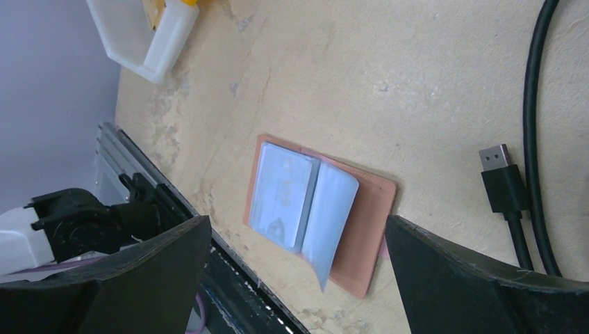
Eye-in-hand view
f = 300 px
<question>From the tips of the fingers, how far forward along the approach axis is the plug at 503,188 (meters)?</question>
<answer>0.030 meters</answer>
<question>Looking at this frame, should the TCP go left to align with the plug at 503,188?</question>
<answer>No</answer>
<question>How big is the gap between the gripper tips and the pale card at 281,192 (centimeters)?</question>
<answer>14.7 centimeters</answer>
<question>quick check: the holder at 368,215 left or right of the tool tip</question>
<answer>Right</answer>
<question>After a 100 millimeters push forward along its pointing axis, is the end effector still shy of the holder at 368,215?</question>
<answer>No</answer>
